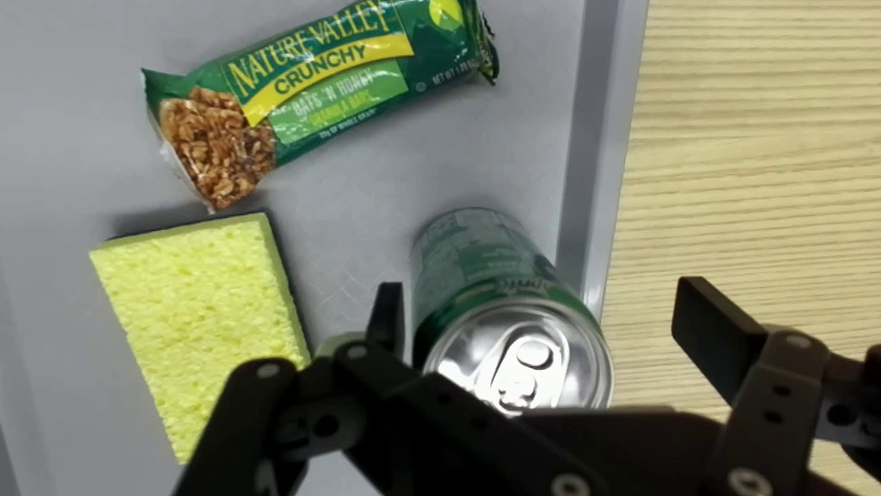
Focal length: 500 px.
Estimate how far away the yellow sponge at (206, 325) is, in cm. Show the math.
Actual size ~ 7.3 cm
Edge pixels: (134, 357), (287, 291)
Apparent size = sqrt((287 - 134)**2 + (357 - 291)**2) = 167 px
Distance from the camera = focal length * actual size / apparent size = 500 * 7.3 / 167 = 21.9 cm
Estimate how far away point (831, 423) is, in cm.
11.1
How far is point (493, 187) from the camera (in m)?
0.23
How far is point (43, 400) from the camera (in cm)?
24.3
